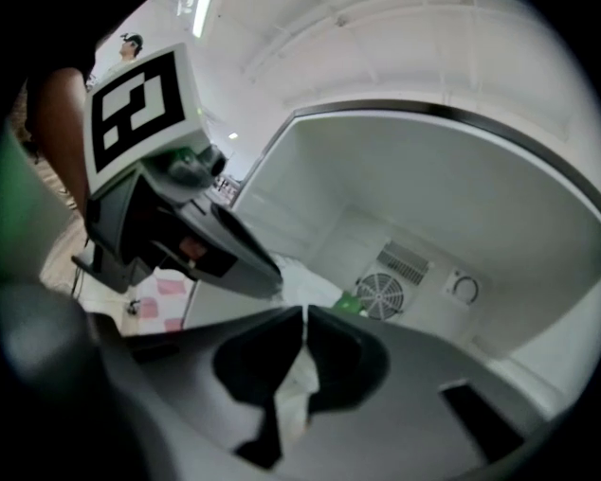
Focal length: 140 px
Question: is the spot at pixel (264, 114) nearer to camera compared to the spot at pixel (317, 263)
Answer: nope

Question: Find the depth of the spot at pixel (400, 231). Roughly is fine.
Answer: That's 23 cm.

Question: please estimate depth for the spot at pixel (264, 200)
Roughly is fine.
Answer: 19 cm.

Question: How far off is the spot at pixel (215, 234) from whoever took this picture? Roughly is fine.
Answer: Roughly 8 cm from the viewpoint.

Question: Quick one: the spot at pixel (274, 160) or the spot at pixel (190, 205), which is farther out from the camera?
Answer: The spot at pixel (274, 160), by depth.

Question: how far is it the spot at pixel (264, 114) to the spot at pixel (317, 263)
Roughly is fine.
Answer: I get 405 cm.

